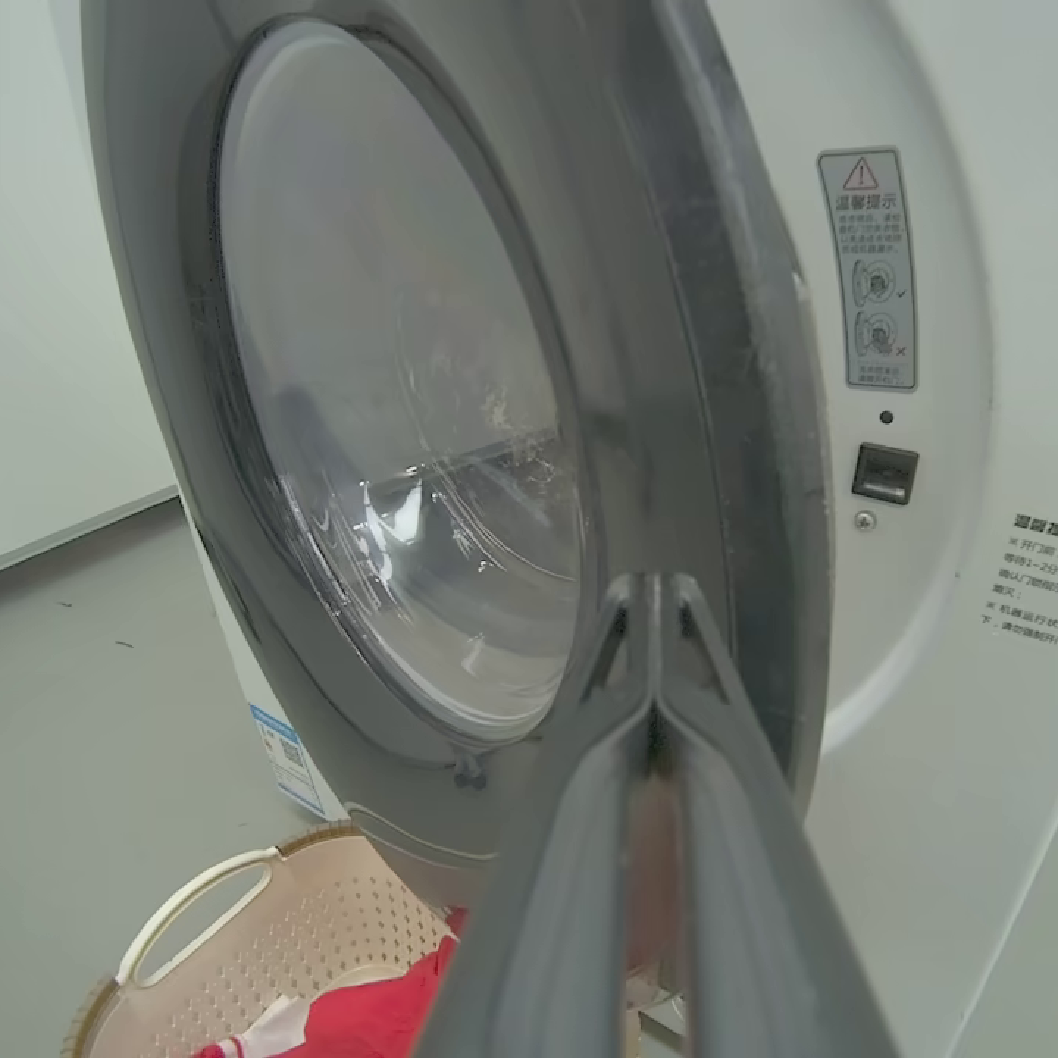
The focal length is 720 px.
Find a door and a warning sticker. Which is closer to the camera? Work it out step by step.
Door: pixel (713, 440), depth ≈ 12.8 cm
Warning sticker: pixel (867, 265), depth ≈ 24.3 cm
Comparison: 12.8 < 24.3
Closer: door
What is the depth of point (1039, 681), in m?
0.256
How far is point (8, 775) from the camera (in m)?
0.725
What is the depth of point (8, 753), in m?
0.754
